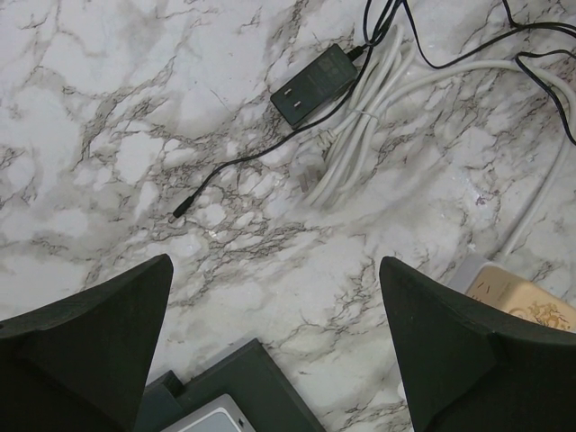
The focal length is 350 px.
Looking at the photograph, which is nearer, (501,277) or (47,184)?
(501,277)

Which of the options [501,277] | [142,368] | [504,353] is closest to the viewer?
[504,353]

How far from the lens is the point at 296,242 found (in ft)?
1.19

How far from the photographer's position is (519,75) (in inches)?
13.15

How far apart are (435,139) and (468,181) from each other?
2.12 inches

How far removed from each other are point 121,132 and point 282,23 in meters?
0.19

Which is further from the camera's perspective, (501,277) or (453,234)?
(453,234)

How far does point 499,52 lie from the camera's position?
33.2cm

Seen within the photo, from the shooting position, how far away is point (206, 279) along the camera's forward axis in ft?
1.22

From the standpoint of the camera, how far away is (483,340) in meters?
0.07

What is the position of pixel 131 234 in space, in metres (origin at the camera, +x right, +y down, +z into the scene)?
(-0.167, 0.015, 0.368)

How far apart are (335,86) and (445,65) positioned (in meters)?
0.12

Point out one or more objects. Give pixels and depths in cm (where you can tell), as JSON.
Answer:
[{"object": "plug", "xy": [315, 83], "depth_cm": 30.1}, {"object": "bundled white cord", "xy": [355, 135]}]

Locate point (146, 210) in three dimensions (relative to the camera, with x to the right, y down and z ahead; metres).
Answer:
(-0.150, -0.011, 0.365)

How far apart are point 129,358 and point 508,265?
36.7cm

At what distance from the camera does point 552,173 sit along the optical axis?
337 mm

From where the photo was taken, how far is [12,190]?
0.37m

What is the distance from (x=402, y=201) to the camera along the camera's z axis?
0.35 metres
